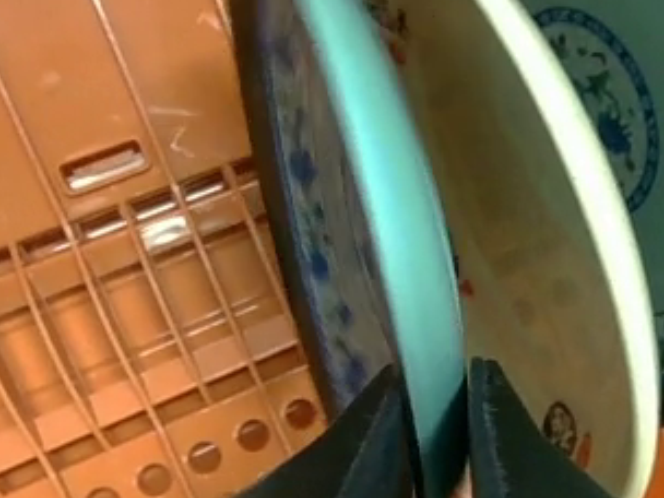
Depth to the spot at [88, 372], please.
Answer: 25.9 centimetres
What distance is the spot at [68, 247] from the camera at?
Answer: 25.6 centimetres
I want to know how far the spot at [402, 396] is from the camera.
Answer: 12.8 centimetres
Quick one: depth of the spot at [518, 70]?
Answer: 13.0 centimetres
Out of the spot at [514, 457] and the spot at [245, 453], which one is the farther away?
Answer: the spot at [245, 453]
How far is the spot at [402, 396] away from the spot at [88, 372]?
Answer: 15.4 centimetres
what depth is the spot at [197, 101] at
Answer: 25.9 centimetres
